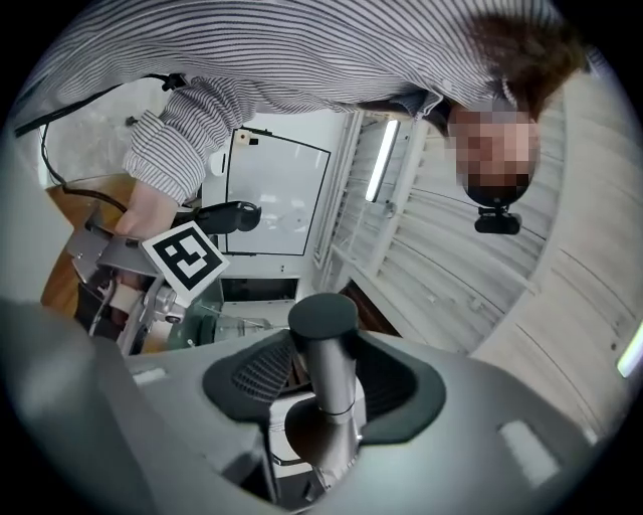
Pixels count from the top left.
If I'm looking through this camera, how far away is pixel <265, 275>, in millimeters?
approximately 3569 millimeters
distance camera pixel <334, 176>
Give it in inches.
approximately 115.4 inches
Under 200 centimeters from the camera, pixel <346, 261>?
no
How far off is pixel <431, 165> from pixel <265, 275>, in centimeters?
approximately 378.1 centimeters
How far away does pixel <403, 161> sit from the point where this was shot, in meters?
approximately 1.669 meters
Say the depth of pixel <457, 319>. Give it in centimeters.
approximately 119.6 centimeters
